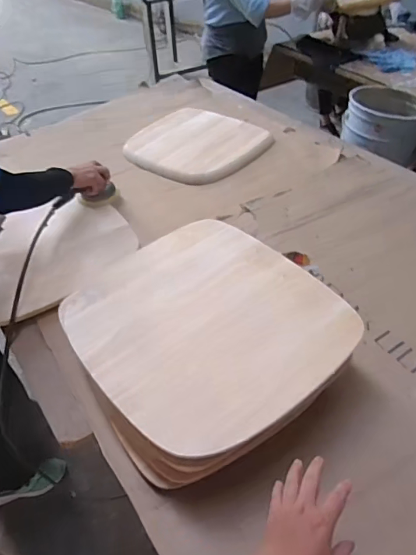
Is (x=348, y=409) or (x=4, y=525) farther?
(x=4, y=525)

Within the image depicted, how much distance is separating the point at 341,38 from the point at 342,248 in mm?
1509

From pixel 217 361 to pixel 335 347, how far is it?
19.0cm

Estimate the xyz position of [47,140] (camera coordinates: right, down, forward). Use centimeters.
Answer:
(-59.5, -50.8, 163.1)

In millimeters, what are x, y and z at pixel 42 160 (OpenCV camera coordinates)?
(-567, -403, 1512)

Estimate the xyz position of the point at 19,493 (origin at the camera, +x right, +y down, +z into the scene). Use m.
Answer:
(-0.625, 0.716, 1.460)

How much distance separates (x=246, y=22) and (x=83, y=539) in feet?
7.003

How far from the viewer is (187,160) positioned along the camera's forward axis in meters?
1.383

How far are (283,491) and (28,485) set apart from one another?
1.211 m

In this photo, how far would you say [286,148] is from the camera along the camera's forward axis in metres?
1.446

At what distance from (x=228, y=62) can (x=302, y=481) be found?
84.64 inches

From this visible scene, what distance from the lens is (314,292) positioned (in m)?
0.786

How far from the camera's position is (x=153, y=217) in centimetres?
120.5

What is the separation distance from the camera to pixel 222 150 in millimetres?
1416

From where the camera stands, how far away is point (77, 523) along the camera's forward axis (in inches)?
54.22

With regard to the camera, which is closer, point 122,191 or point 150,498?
point 150,498

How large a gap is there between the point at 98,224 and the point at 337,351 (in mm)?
728

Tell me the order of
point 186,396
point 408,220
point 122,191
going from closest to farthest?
1. point 186,396
2. point 408,220
3. point 122,191

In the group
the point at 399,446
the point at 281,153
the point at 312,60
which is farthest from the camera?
the point at 312,60

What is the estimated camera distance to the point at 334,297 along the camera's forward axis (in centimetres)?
78.1

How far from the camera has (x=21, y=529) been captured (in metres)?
1.394

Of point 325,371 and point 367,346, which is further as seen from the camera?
point 367,346

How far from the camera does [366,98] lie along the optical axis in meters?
1.764
